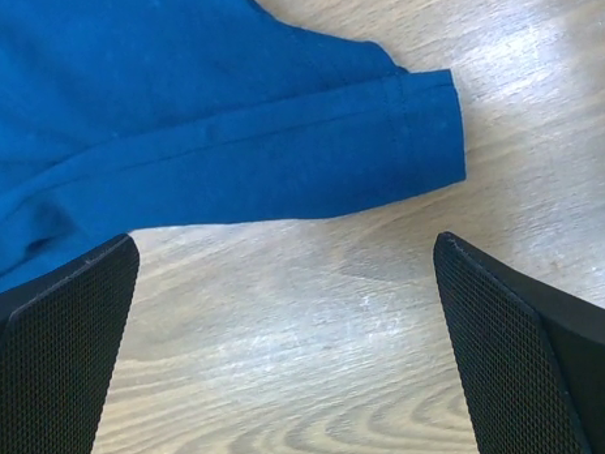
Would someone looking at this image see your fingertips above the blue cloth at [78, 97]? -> No.
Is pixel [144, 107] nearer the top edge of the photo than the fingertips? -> Yes.
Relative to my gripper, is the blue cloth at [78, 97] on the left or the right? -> For alignment with the blue cloth, the direction of travel is left.
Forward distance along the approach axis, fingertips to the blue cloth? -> Measured along the approach axis, the fingertips are short of the blue cloth by 104 millimeters.
